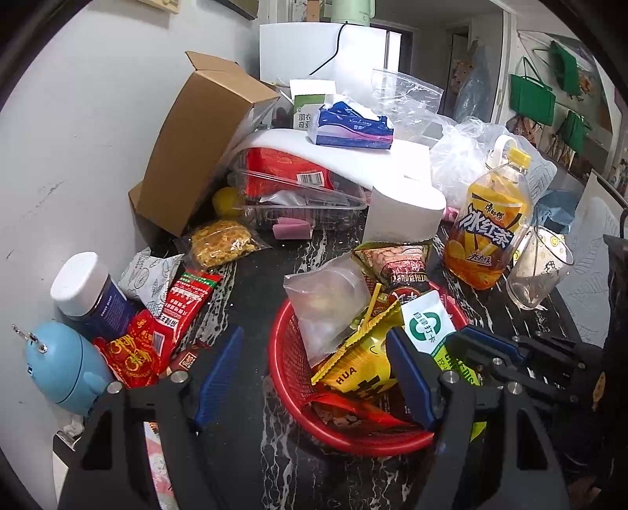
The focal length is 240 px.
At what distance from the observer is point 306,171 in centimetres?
35.6

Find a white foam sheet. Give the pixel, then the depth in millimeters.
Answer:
(408,157), 388 millimeters

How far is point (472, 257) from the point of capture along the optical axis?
0.269m

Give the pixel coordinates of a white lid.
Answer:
[90,290]

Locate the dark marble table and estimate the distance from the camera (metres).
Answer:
[251,298], 0.275 metres

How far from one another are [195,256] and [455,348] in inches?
12.30

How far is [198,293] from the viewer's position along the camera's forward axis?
26.5cm

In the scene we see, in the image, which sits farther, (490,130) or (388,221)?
(490,130)

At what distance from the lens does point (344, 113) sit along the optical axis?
35.2 cm

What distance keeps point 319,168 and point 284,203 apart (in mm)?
80

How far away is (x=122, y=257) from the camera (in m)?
0.280

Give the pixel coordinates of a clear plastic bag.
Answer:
[330,298]

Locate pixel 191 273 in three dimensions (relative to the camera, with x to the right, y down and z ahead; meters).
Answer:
(-0.158, 0.010, 0.287)

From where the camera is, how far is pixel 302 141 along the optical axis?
36.5 centimetres

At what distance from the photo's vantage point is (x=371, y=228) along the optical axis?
0.236 m

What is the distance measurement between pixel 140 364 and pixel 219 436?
101 mm

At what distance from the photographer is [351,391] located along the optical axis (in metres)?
0.136

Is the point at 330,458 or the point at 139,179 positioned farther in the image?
the point at 139,179

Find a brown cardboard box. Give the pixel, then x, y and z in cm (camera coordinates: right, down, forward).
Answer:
[196, 149], at (-13.9, -13.9, 24.1)

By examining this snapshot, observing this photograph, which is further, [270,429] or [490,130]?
[490,130]

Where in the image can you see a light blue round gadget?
(63, 369)

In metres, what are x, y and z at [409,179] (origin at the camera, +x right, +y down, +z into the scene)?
(0.102, -0.090, 0.228)

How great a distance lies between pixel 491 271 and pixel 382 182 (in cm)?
19.1
